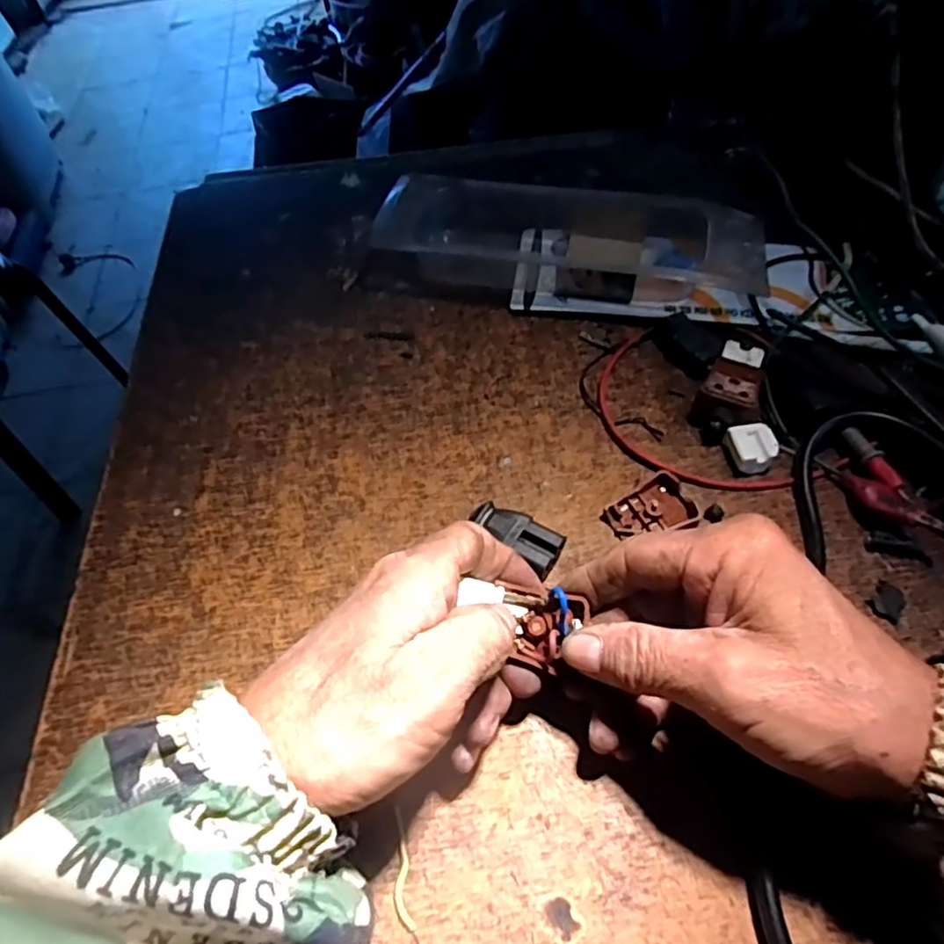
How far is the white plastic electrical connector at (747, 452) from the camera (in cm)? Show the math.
Edge pixels: (723, 444), (779, 444)
Real span ≈ 3.0 cm
Span in the image = 779 - 723 = 56 px
Focal length ≈ 640 px
Distance = focal length × real span / span in the image = 640 × 3.0 / 56 = 34.3 cm
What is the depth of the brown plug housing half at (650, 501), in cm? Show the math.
Edge pixels: (610, 529), (680, 483)
Real span ≈ 4.2 cm
Span in the image = √((680 - 610)² + (529 - 483)²) = 84 px
Distance = focal length × real span / span in the image = 640 × 4.2 / 84 = 32.0 cm
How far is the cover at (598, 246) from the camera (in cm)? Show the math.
Edge pixels: (381, 206), (765, 251)
Real span ≈ 26.0 cm
Span in the image = √((765 - 381)² + (251 - 206)²) = 387 px
Distance = focal length × real span / span in the image = 640 × 26.0 / 387 = 43.0 cm
